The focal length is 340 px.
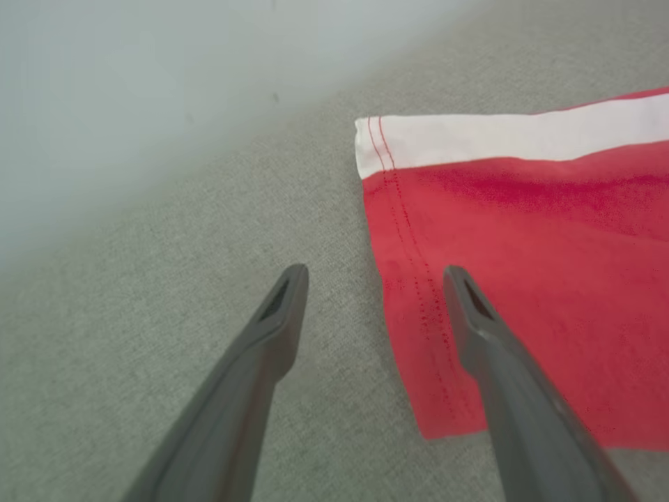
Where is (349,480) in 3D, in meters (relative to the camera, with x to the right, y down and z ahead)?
(0.005, 0.082, 0.115)

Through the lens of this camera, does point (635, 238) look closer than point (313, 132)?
Yes

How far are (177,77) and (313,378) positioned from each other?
0.986ft

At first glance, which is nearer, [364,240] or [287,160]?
[364,240]

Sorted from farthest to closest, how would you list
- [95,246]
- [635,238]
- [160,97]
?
[160,97] → [95,246] → [635,238]

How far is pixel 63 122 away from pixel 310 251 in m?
0.265

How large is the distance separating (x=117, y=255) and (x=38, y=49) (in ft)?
0.621

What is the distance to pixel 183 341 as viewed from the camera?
15.2cm

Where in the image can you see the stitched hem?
(405, 231)

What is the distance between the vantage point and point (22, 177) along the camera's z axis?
29.6 cm

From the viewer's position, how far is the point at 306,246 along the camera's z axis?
175 millimetres

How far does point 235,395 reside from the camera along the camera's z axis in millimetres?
70

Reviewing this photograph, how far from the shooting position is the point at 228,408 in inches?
2.65

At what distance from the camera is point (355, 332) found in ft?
0.475

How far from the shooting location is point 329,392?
13.3cm

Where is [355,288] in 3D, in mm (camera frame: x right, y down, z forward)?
(10, 17, 157)

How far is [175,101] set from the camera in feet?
1.014

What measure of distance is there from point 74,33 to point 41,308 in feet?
0.701
